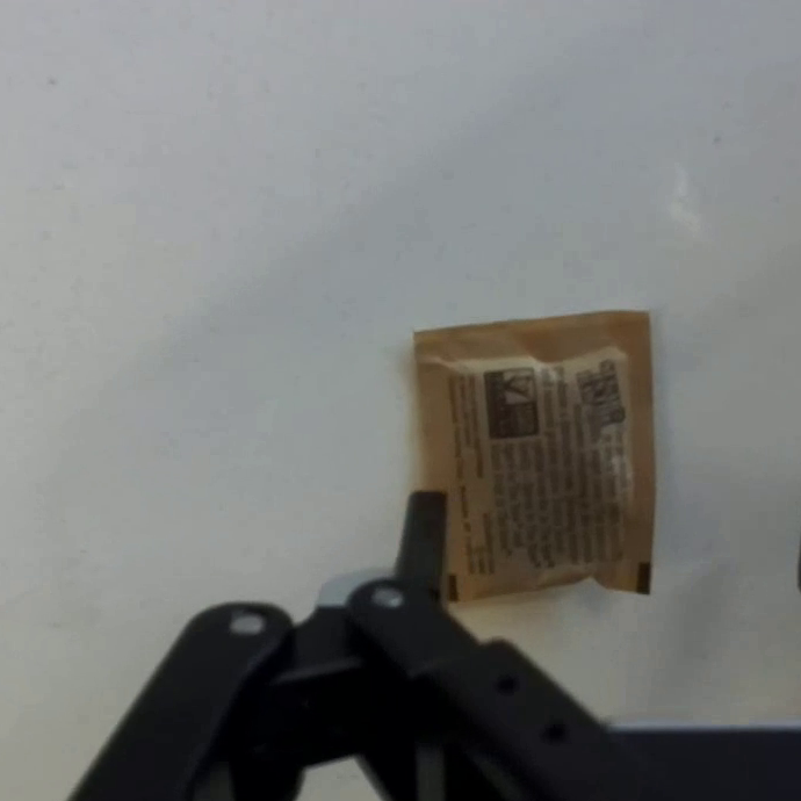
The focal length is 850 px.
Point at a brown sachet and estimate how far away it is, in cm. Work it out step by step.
Location: (534, 384)
Opposite edges: (531, 321), (544, 586)
Size in the image = sqrt((544 - 531)**2 + (586 - 321)**2) = 265 px
Real size ~ 6.2 cm
Depth = focal length * real size / size in the image = 850 * 6.2 / 265 = 19.9 cm
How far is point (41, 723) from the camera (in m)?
0.201
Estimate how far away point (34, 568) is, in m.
0.189
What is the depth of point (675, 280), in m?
0.181
